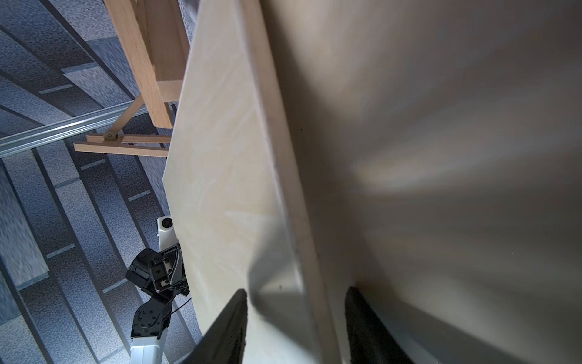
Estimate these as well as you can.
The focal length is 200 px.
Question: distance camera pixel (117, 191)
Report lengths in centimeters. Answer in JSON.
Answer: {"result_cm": 70.6}

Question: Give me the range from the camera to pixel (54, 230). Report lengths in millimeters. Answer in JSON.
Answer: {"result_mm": 644}

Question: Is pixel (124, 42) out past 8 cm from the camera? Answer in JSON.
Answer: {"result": true}

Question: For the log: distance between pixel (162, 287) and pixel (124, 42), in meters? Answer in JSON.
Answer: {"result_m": 0.418}

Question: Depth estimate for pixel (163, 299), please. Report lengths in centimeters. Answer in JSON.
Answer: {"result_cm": 45.5}

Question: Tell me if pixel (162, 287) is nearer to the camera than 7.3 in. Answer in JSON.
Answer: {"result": false}

